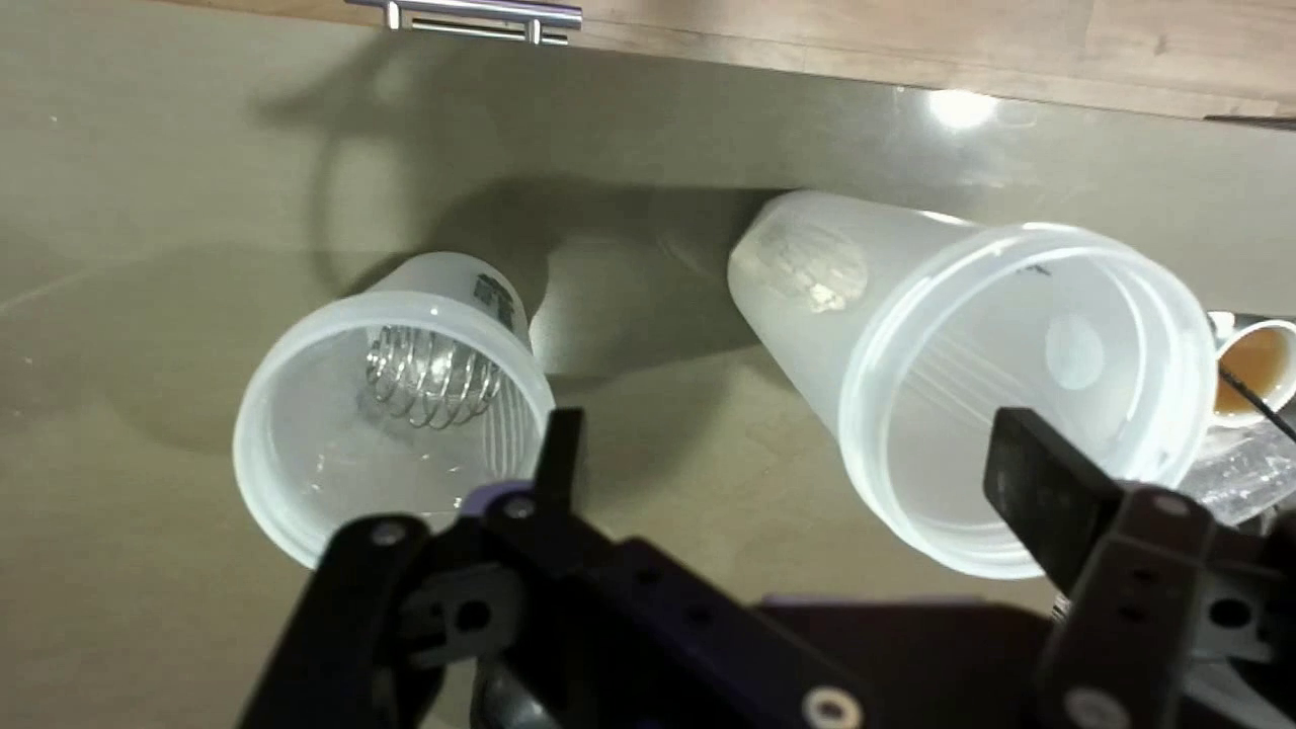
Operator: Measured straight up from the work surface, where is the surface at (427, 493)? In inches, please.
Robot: 3.0 inches.
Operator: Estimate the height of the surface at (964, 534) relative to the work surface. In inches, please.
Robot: 6.8 inches.
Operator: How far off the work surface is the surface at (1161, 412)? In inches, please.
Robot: 6.8 inches.
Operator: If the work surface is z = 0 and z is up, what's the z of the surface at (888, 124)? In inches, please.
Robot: 0.0 inches.
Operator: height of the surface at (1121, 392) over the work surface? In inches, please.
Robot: 6.4 inches.
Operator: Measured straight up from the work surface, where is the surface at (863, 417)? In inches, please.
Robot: 6.7 inches.
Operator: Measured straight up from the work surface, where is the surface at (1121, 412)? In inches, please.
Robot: 6.4 inches.
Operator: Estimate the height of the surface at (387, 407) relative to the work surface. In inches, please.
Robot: 1.4 inches.
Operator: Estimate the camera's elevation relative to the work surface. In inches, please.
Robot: 13.3 inches.
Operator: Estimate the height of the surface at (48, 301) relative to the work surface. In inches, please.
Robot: 0.0 inches.
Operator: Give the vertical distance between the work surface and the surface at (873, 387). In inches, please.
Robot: 6.7 inches.
